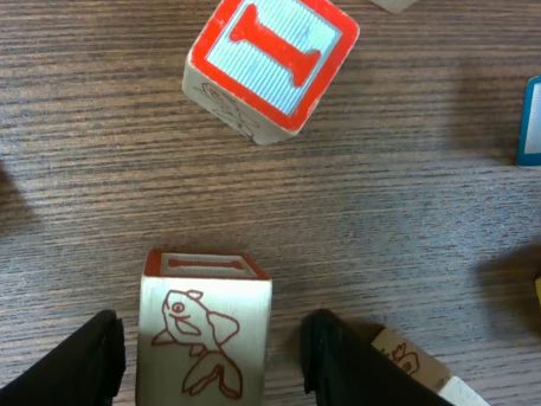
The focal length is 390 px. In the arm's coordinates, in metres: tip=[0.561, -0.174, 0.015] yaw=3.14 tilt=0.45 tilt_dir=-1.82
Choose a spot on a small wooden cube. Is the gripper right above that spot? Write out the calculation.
Small wooden cube: at (206, 291)
Where the gripper would land: (215, 330)
Error right in the picture ~ -0.003 m
Error up in the picture ~ 0.012 m
Picture right, in the arm's axes = (cos(yaw), sin(yaw)) = (cos(3.14), sin(3.14)) = (-1.000, 0.002)
Picture up, in the arm's axes = (-sin(yaw), cos(yaw)) = (-0.002, -1.000)
Move = error right * picture right + error up * picture up = -0.003 * (-1.000, 0.002) + 0.012 * (-0.002, -1.000) = (0.003, -0.012) m
Goal = tip + move = (0.561, -0.174) + (0.003, -0.012) = (0.564, -0.186) m
Distance to move = sqrt(0.003**2 + (-0.012)**2) = 0.012 m
Lined up (within 0.02 m)? 0.012 < 0.02, so yes
